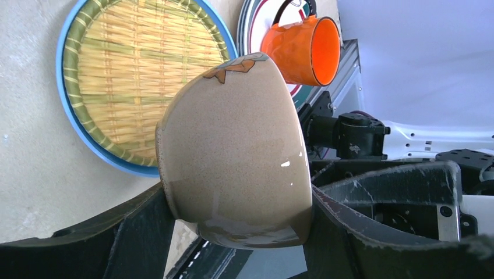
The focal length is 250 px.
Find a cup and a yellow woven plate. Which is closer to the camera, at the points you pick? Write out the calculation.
Cup: at (232, 154), depth ≈ 9.8 cm
Yellow woven plate: at (143, 43), depth ≈ 23.8 cm
Depths: 9.8 < 23.8
Closer to the camera: cup
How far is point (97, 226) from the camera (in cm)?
7.7
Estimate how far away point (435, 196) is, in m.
0.135
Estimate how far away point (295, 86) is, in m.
0.444
